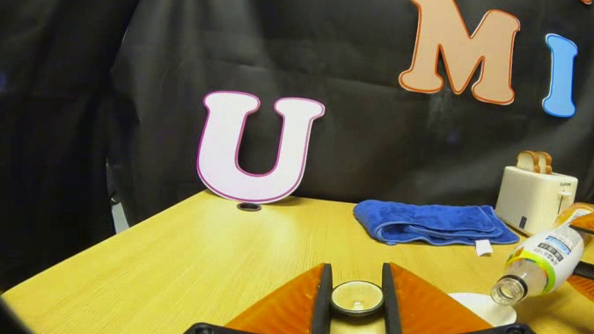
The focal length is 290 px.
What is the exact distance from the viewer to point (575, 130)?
53.6 cm

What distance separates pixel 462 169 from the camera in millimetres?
635

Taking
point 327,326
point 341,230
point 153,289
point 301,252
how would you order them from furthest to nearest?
point 341,230, point 301,252, point 153,289, point 327,326

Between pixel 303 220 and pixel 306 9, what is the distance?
0.55 meters

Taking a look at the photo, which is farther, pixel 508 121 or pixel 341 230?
pixel 508 121

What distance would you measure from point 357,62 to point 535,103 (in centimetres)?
53.3

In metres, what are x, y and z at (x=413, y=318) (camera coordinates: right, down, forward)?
(0.040, 0.068, 0.087)

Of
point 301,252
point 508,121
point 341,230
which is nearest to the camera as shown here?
point 301,252

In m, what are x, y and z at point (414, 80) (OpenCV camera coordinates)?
(0.267, -0.229, 0.584)

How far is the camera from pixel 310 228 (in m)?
0.51

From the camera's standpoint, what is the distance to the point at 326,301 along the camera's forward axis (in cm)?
11.1

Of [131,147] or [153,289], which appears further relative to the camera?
[131,147]

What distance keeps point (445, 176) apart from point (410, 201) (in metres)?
0.12

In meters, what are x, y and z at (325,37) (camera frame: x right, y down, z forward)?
(0.055, -0.346, 0.599)

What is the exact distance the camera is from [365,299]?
11.3 cm

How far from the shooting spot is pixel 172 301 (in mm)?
235

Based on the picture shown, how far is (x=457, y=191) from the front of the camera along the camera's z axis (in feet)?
2.12

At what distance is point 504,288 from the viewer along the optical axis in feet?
0.49

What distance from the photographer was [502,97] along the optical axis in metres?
0.57

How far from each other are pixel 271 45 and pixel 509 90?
0.64 meters

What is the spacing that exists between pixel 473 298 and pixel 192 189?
0.64 meters

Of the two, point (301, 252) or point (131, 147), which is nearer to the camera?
point (301, 252)

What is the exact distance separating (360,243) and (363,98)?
0.38 metres
